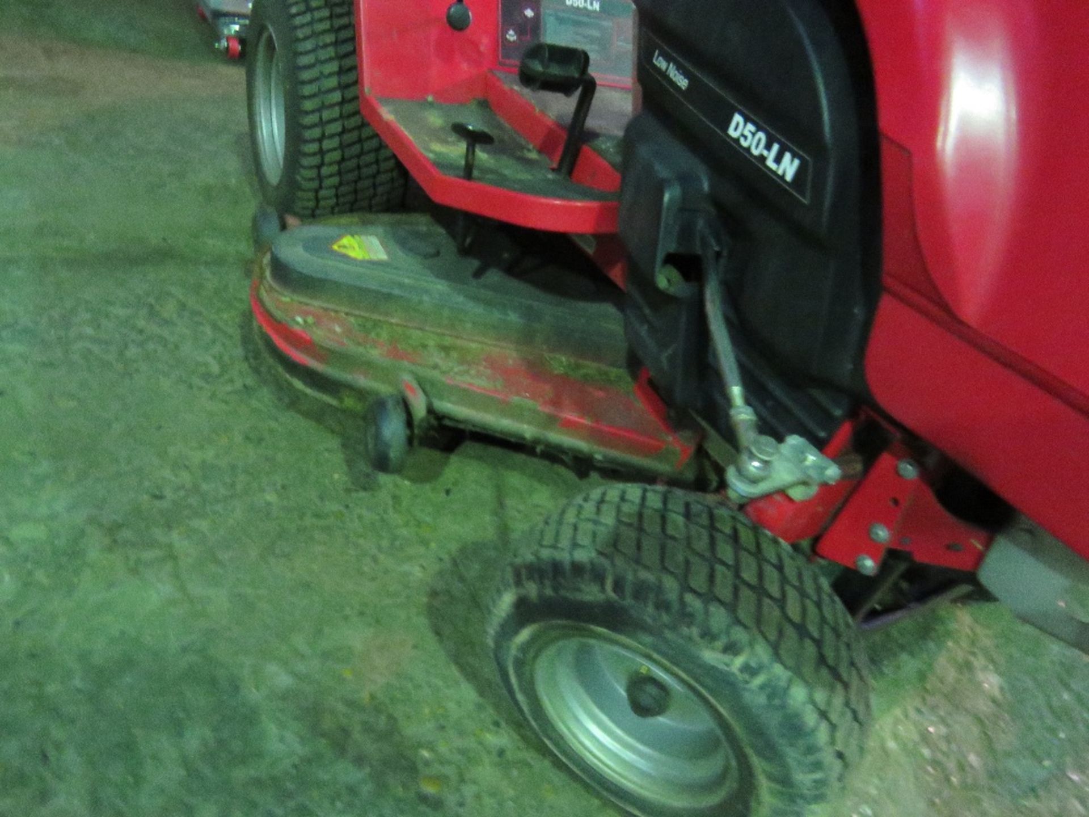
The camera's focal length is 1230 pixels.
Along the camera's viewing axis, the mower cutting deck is 1.41 meters out.
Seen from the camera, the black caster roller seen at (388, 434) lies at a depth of 1.35 meters.
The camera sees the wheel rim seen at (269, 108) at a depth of 1.90 meters.
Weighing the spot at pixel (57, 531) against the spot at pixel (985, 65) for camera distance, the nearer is the spot at pixel (985, 65).
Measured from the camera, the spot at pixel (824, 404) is 1.02 meters away.
